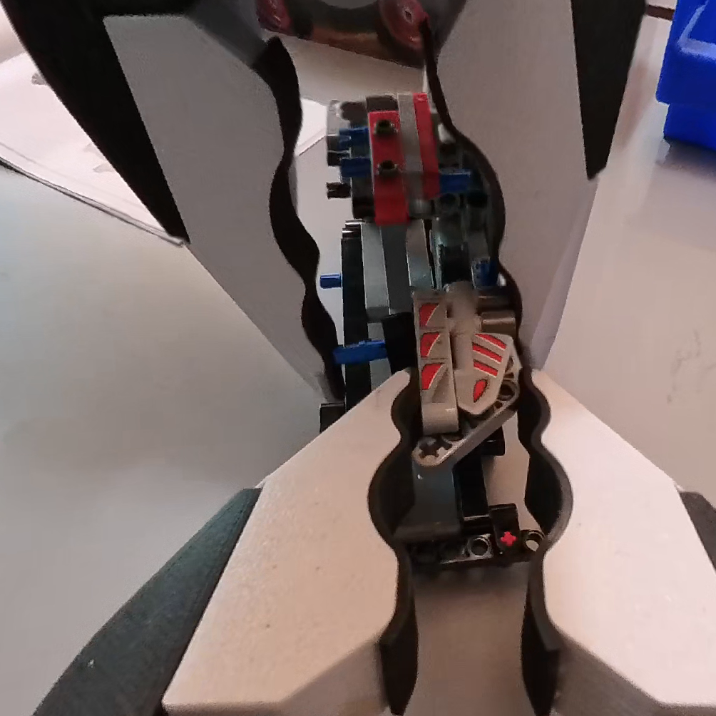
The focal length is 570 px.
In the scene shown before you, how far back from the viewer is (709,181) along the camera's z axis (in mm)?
281

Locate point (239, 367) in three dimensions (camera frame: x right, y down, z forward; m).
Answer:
(-0.043, 0.006, 0.233)

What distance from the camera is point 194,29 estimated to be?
0.354 ft

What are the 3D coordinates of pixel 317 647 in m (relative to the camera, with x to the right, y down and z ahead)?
(-0.005, 0.035, 0.067)

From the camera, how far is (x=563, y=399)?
0.363 ft

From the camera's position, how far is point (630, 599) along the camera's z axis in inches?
2.60

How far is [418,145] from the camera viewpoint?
15.1 cm

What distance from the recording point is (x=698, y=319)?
0.222 meters

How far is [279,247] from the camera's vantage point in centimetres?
13.4

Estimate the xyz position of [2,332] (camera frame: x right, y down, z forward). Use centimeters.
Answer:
(-13.4, -0.6, 25.9)

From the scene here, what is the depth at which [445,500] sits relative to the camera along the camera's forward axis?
0.156 metres

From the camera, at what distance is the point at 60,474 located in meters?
0.211
